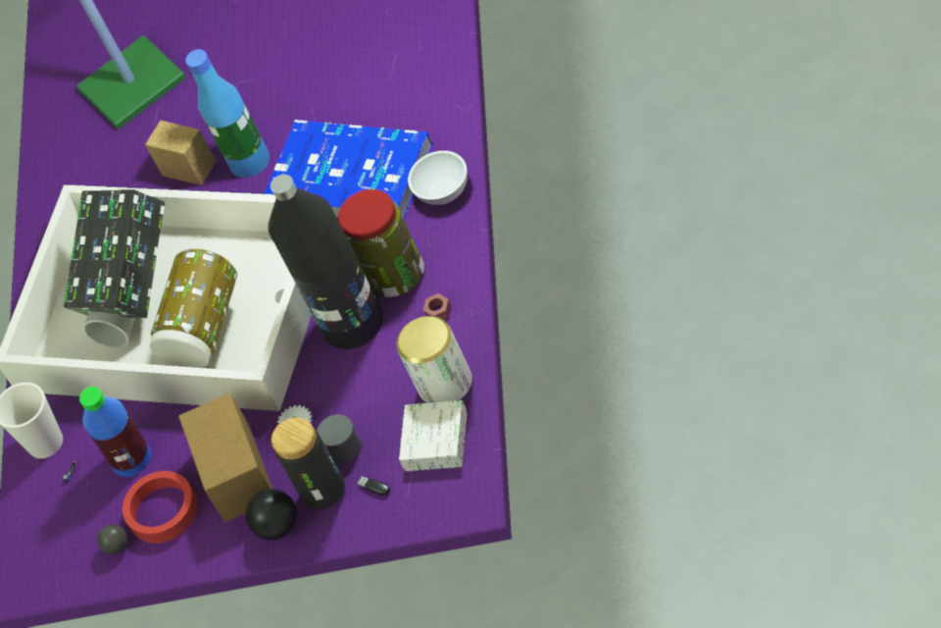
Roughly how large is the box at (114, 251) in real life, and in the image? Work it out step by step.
True span ≈ 17.0 cm
Edge pixels: (105, 312), (124, 190)
Apparent span = √((124 − 105)² + (312 − 190)²) = 123 px
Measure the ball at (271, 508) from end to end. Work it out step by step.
True span ≈ 6.5 cm
Edge pixels: (271, 489), (271, 540)
Apparent span = 540 − 489 = 51 px
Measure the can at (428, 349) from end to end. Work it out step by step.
True span ≈ 11.9 cm
Edge pixels: (414, 320), (454, 399)
Apparent span = √((454 − 414)² + (399 − 320)²) = 89 px
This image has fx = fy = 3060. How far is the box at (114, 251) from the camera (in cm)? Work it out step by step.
Depth = focal length × true span ÷ apparent span = 3060 × 17.0 ÷ 123 = 422.9 cm
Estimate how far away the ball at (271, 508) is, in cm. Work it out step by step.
Depth = focal length × true span ÷ apparent span = 3060 × 6.5 ÷ 51 = 390.0 cm
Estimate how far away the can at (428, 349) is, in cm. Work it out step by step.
Depth = focal length × true span ÷ apparent span = 3060 × 11.9 ÷ 89 = 409.1 cm
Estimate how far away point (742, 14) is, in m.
5.490
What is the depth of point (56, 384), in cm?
418.9
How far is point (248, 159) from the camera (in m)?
4.322
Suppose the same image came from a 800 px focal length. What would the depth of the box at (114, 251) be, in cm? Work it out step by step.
Depth = focal length × true span ÷ apparent span = 800 × 17.0 ÷ 123 = 110.6 cm
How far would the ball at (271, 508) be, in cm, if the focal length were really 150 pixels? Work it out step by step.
Depth = focal length × true span ÷ apparent span = 150 × 6.5 ÷ 51 = 19.1 cm
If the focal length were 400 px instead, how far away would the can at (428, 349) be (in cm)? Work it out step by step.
Depth = focal length × true span ÷ apparent span = 400 × 11.9 ÷ 89 = 53.5 cm
